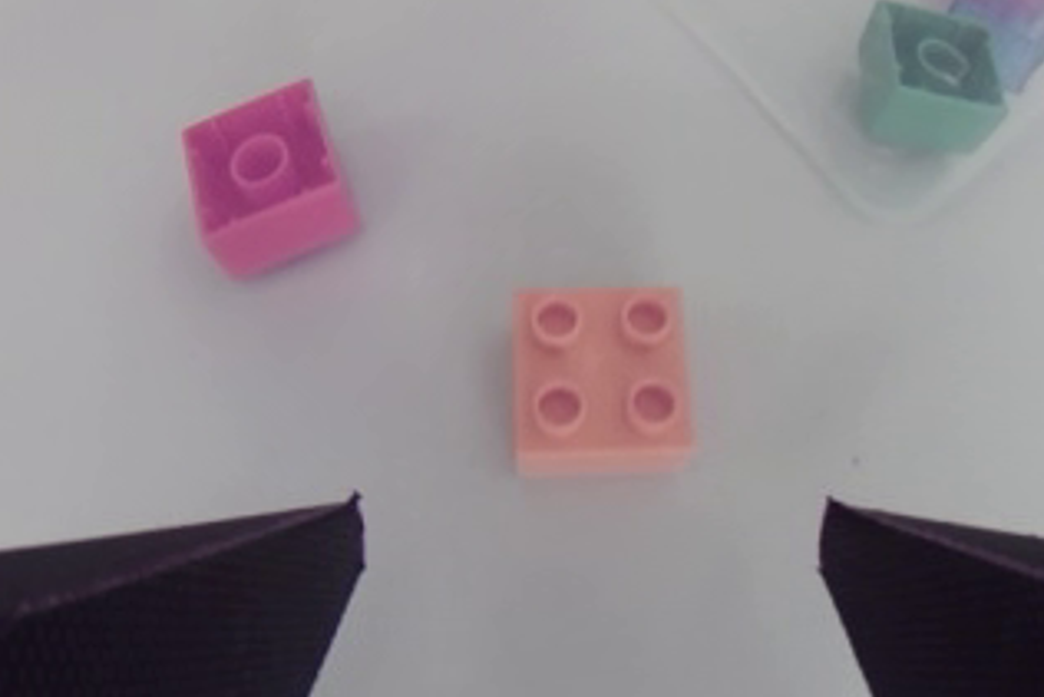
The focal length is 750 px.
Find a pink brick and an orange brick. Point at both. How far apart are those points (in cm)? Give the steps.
Pink brick: at (272, 180), depth ≈ 14.0 cm
Orange brick: at (602, 374), depth ≈ 13.1 cm
Gap in the image plane ≈ 7.7 cm
Depth gap = 14.0 − 13.1 = 0.9 cm
Total distance = √(gap in the image plane² + depth gap²) = √(7.7² + 0.9²) = 7.8 cm
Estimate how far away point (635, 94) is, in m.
0.18
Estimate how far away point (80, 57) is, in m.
0.18
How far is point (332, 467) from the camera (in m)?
0.14
